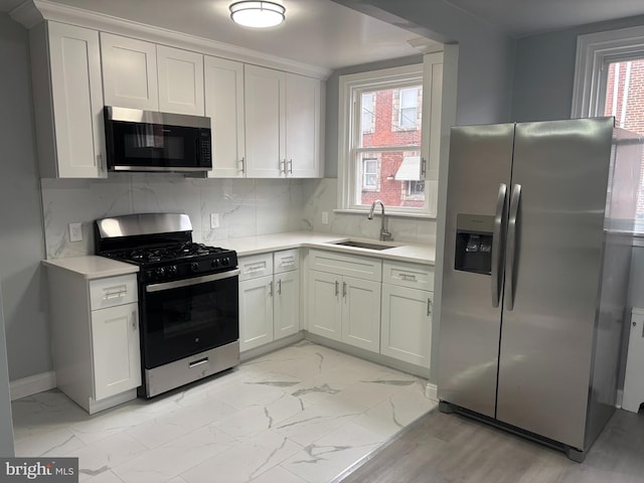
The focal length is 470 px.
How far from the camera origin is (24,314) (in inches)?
120

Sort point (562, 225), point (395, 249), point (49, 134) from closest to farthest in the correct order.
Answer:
point (562, 225) < point (49, 134) < point (395, 249)

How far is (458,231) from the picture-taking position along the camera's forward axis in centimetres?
273

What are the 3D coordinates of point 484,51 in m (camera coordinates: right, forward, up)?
(1.05, 3.01, 1.22)

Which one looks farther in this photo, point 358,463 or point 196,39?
point 196,39

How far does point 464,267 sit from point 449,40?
133cm

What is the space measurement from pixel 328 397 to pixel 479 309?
1.14 metres

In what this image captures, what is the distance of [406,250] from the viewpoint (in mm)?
3574

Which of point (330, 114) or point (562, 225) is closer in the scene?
point (562, 225)

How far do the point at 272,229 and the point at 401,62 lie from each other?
1.87m

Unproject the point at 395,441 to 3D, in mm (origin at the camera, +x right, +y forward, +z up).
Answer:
(409, 2588, -1105)

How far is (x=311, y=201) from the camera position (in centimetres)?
467

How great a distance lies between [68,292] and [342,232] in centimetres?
237

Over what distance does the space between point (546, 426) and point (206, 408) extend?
6.48 ft

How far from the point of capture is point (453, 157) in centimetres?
272

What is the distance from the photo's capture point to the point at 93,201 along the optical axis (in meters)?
3.21

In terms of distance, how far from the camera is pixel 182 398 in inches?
120

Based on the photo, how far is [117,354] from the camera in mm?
2834

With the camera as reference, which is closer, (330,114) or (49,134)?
(49,134)

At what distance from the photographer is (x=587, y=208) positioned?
229 cm

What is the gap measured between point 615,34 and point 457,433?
2614 millimetres

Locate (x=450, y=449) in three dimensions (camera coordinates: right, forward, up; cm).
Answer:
(69, 253, -112)

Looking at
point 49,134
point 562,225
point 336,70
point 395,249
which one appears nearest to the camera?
point 562,225
